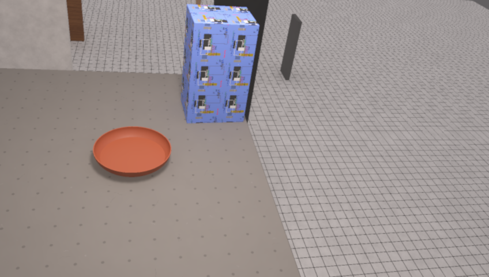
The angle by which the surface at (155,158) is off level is 0°.
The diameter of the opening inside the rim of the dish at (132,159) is 13.8cm.
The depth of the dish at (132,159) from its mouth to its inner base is 1.8cm.
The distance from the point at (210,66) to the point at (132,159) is 24.0cm.
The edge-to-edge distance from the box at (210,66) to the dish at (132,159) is 9.1cm.
